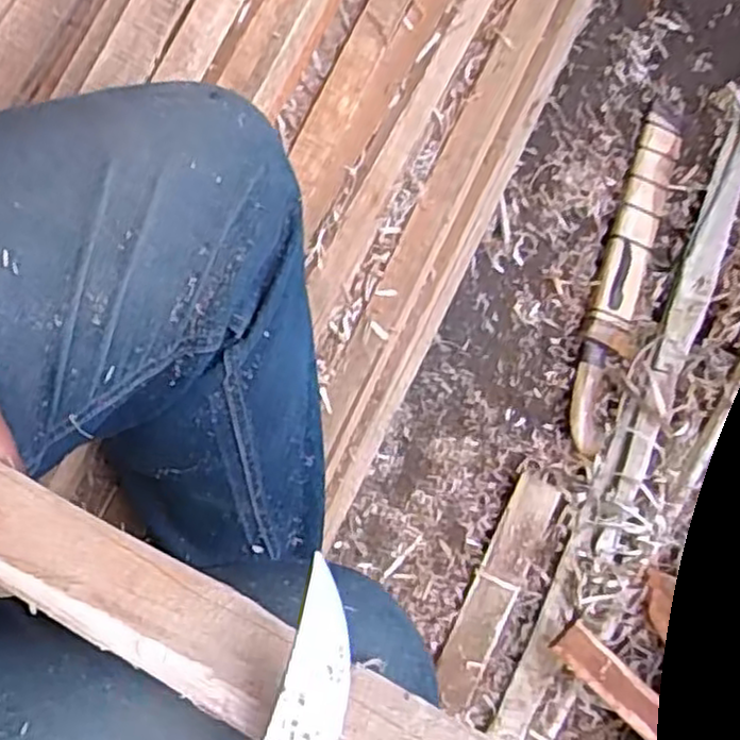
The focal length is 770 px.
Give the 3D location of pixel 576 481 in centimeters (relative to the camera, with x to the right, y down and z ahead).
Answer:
(25.3, 13.9, 96.5)

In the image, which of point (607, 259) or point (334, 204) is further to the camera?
point (607, 259)

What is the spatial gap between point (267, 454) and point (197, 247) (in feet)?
0.53

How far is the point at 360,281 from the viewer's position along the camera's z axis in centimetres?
72.8

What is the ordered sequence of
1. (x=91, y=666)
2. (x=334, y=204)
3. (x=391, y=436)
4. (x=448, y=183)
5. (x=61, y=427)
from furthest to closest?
(x=391, y=436) > (x=448, y=183) > (x=334, y=204) > (x=61, y=427) > (x=91, y=666)

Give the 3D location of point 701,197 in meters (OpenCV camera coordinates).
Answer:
(0.446, -0.232, 1.105)

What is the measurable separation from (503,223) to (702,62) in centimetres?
39.3

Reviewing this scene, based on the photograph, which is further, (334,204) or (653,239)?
(653,239)

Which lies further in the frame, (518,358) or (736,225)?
(736,225)

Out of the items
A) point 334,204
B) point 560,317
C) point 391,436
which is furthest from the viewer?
point 560,317

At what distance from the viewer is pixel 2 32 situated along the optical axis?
0.55 metres

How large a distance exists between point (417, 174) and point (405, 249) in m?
0.07

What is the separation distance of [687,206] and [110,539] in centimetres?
101.7

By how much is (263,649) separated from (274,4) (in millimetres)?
457

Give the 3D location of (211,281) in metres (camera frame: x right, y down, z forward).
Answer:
(-0.082, -0.045, 0.393)

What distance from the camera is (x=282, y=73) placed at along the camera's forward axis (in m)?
0.60

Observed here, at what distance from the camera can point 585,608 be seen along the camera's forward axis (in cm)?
90.0

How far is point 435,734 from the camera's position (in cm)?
26.1

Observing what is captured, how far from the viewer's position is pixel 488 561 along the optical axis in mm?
925

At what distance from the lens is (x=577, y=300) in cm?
101.5

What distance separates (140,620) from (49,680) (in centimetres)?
4.5

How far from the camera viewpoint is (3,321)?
35.1 cm

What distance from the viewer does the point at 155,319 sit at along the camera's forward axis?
1.263 feet
